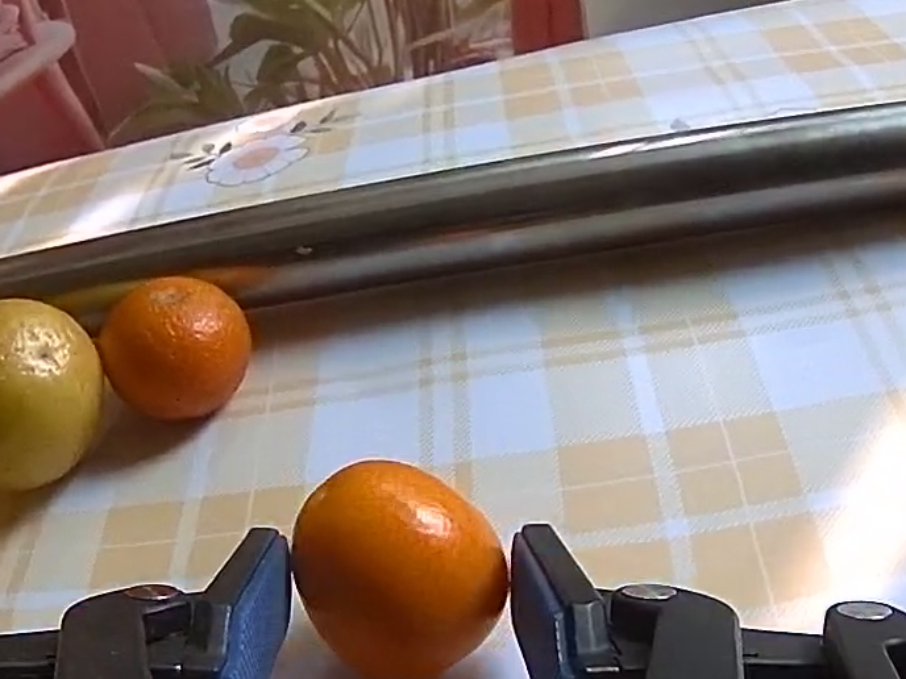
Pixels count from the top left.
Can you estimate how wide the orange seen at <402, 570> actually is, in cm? 3.3 cm.
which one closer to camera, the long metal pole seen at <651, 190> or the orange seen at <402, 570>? The orange.
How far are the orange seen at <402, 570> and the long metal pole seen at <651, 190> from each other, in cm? 14.2 cm.
